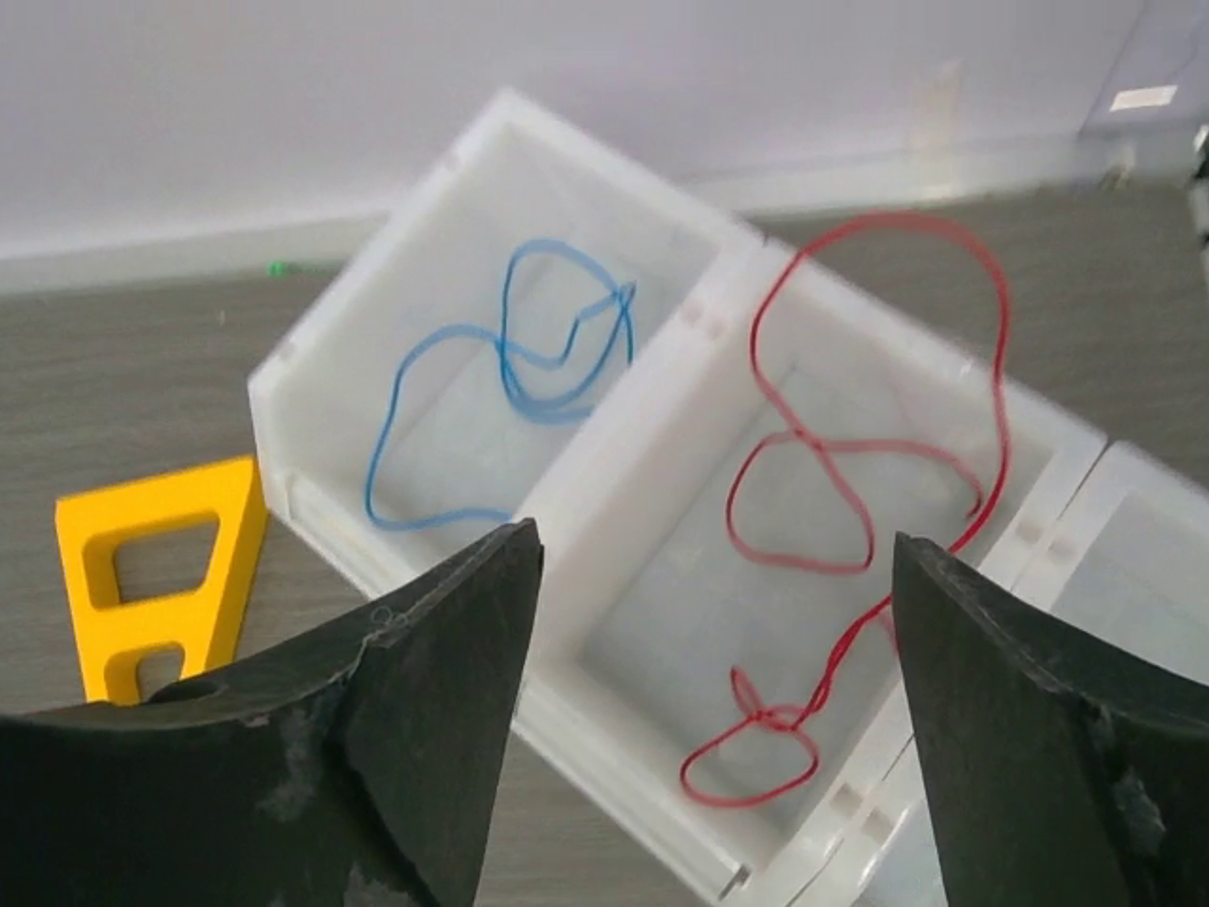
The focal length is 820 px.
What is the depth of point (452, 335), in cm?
33.3
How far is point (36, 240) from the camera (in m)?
0.42
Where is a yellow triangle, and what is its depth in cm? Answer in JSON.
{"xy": [159, 505], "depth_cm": 34.6}
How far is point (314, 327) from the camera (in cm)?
28.1
